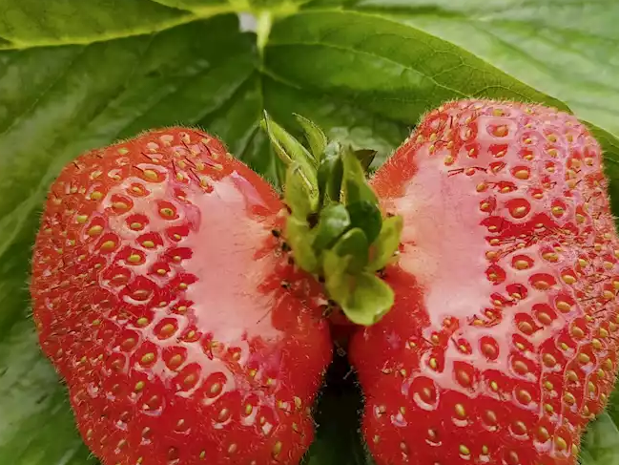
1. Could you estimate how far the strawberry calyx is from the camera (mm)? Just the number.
138
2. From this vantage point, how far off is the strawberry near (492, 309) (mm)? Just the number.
142
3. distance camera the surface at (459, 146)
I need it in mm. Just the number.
149
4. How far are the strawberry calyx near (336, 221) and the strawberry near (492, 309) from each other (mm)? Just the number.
18
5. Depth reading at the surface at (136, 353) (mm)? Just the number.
143
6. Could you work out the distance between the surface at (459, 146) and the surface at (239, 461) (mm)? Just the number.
40
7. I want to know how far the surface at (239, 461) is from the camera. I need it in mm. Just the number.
143
